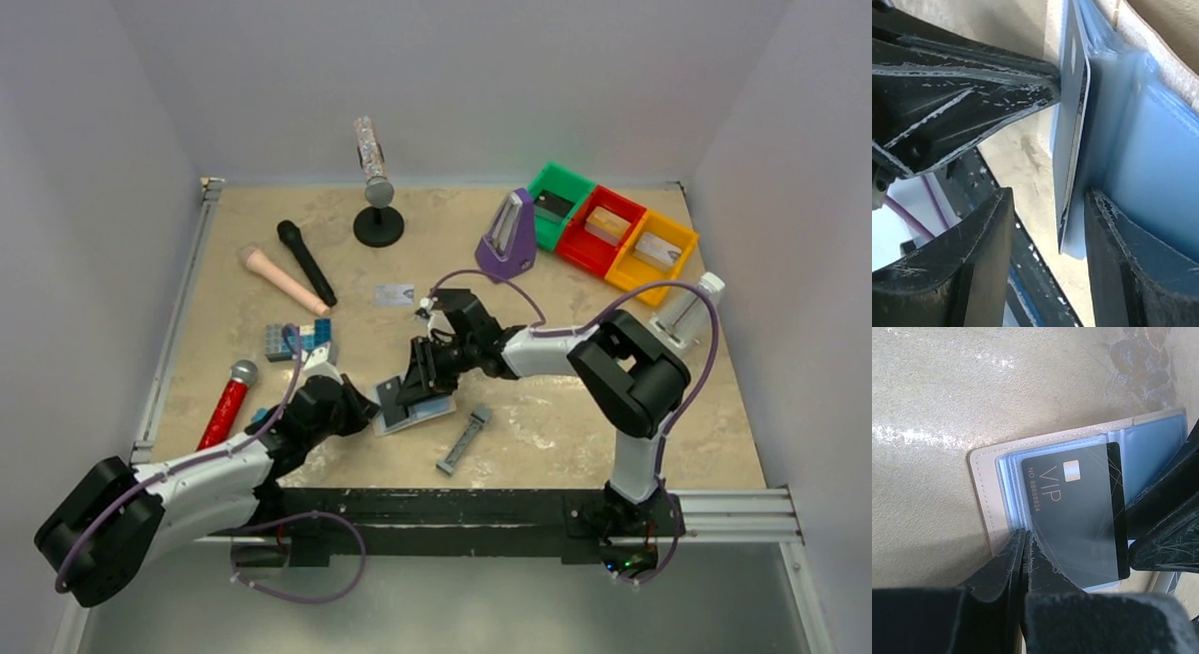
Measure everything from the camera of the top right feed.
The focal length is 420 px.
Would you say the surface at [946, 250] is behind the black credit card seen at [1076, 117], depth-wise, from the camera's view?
No

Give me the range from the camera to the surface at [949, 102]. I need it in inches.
The depth is 7.0 in.

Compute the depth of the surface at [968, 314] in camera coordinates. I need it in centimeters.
7.5 cm or so.

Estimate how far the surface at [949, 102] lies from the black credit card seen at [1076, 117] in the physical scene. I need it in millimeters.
I get 64 mm.

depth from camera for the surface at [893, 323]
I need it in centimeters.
4.9 cm from the camera.

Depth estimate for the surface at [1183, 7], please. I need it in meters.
Its depth is about 0.118 m.

